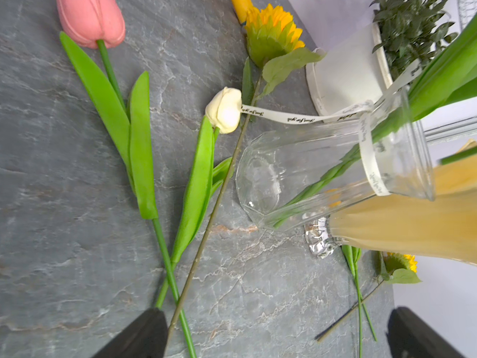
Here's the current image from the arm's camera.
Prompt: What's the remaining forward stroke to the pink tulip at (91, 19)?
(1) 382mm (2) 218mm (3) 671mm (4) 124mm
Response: (4) 124mm

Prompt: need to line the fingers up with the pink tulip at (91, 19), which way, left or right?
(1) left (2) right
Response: (1) left

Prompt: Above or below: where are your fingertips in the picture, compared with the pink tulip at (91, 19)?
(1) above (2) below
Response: (2) below

